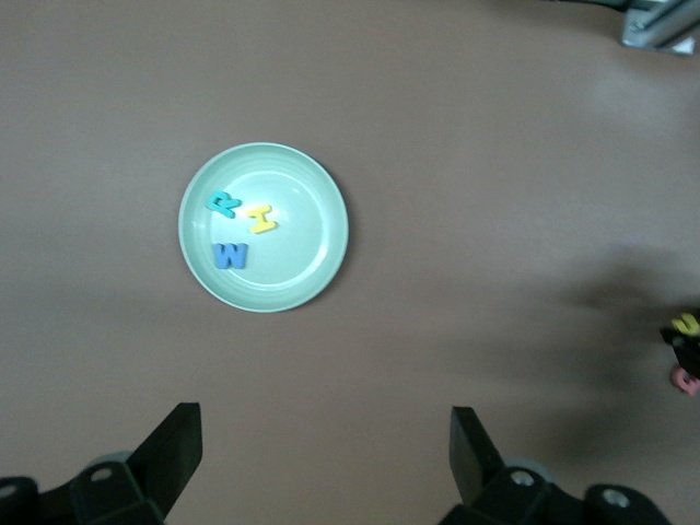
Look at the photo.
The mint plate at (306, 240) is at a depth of 519 mm.
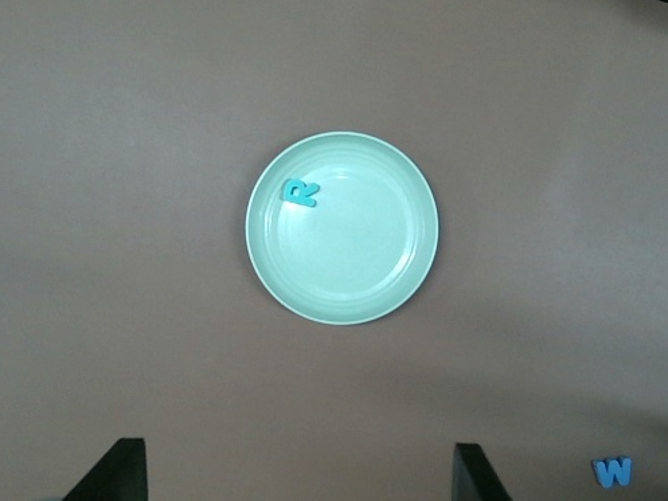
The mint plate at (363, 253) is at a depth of 563 mm.
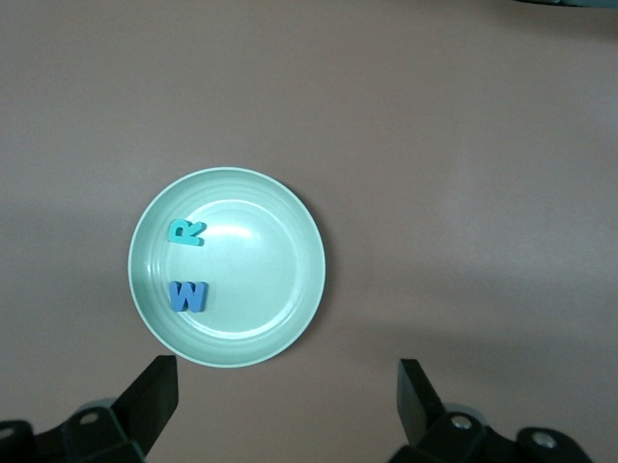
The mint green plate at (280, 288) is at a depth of 387 mm.
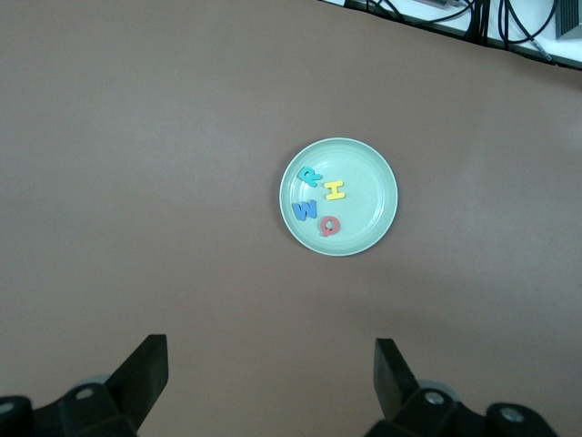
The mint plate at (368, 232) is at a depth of 611 mm.
